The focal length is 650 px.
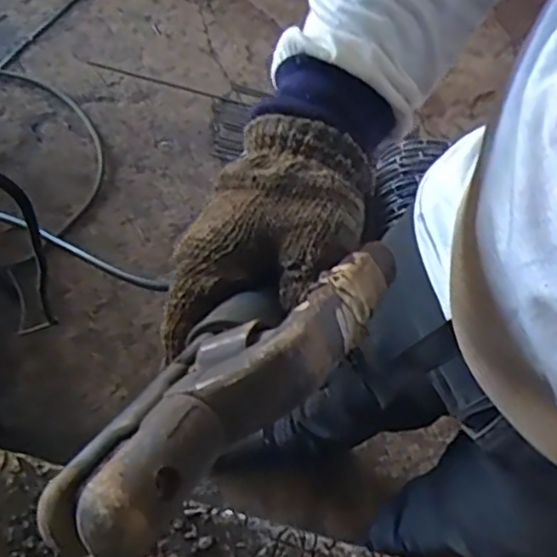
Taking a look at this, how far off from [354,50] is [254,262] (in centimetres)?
12.1

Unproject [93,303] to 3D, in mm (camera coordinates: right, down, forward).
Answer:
(-374, 50, 1306)

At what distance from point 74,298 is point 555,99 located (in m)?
1.144

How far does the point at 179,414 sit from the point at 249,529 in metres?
0.098

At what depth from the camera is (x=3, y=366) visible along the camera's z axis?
44.64 inches

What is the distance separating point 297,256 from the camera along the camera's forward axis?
29.2 cm

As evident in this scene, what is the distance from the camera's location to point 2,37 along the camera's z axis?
1.538m

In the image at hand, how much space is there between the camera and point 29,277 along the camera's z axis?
1264 millimetres

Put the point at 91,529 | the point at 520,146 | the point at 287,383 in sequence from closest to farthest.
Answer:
the point at 91,529
the point at 287,383
the point at 520,146

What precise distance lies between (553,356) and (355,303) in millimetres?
99

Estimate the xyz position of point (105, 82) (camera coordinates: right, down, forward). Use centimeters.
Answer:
(-41.2, -46.6, 155.5)

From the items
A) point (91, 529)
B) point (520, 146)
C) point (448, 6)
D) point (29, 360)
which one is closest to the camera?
point (91, 529)

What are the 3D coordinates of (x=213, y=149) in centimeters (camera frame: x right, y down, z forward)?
(-14.8, -29.4, 149.3)

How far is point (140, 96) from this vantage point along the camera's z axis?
5.094ft

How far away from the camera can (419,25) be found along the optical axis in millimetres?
355

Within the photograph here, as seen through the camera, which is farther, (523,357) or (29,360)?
(29,360)

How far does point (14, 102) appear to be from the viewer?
1.478 metres

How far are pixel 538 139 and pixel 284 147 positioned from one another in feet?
0.387

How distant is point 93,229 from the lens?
1.351 meters

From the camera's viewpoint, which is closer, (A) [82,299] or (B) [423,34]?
(B) [423,34]

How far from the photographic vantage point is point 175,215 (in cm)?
139.6

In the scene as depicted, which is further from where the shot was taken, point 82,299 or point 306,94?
point 82,299

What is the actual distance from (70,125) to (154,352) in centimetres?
59.3
